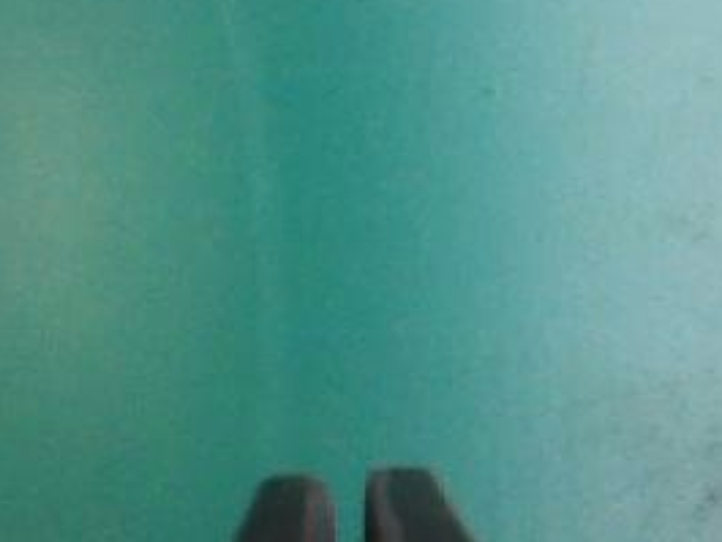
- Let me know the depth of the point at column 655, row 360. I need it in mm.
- ~316 mm
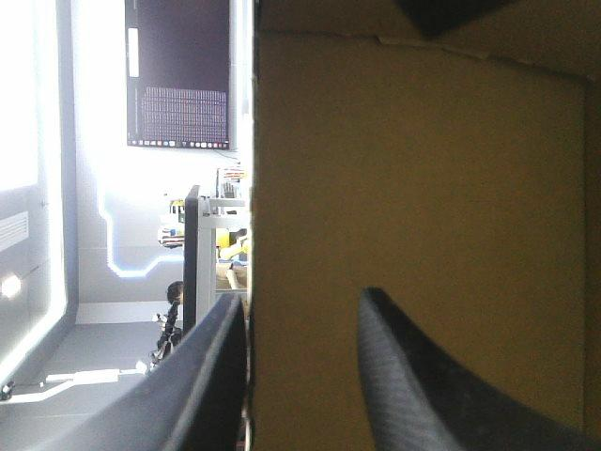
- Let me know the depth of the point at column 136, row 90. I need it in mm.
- ~4778 mm
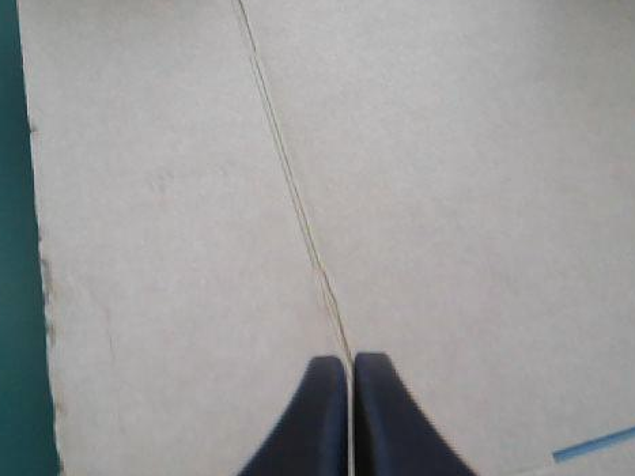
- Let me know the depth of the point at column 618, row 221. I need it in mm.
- ~281 mm
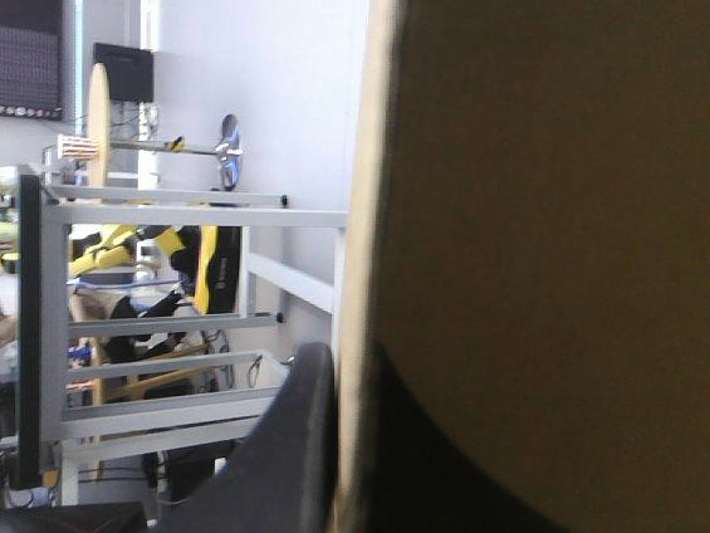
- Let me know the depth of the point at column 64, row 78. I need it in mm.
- ~5340 mm
